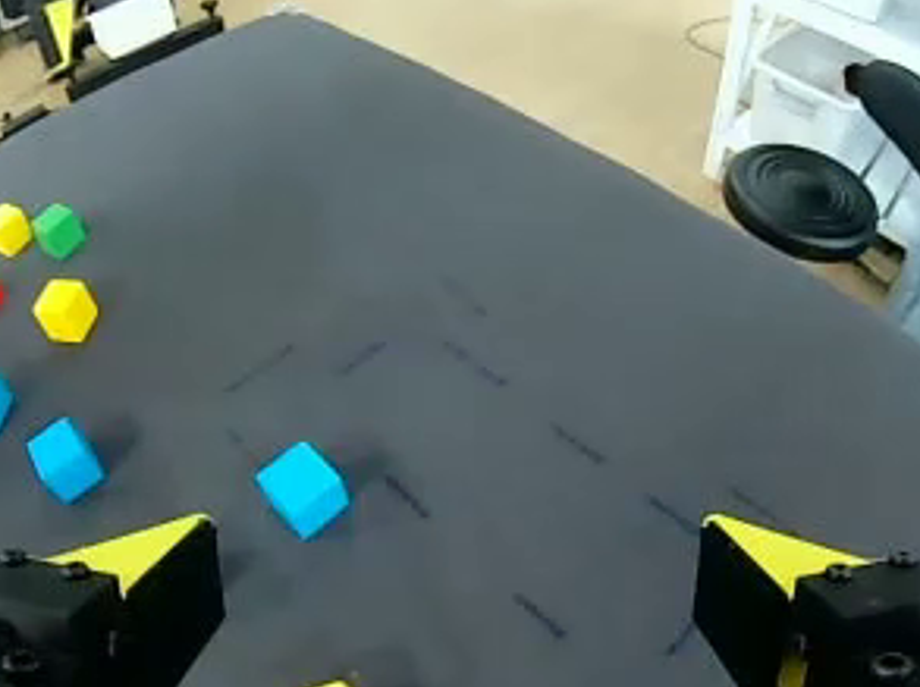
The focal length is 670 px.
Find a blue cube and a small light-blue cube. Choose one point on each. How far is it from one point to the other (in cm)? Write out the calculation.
Blue cube: at (67, 465), depth ~ 29.8 cm
Small light-blue cube: at (306, 490), depth ~ 29.2 cm
Gap across the image ~ 14.0 cm
Depth gap = 29.8 - 29.2 = 0.6 cm
Distance = sqrt(gap across the image**2 + depth gap**2) = sqrt(14.0**2 + 0.6**2) = 14.0 cm
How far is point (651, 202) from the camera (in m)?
0.477
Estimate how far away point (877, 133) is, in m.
1.286
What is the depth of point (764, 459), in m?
0.328
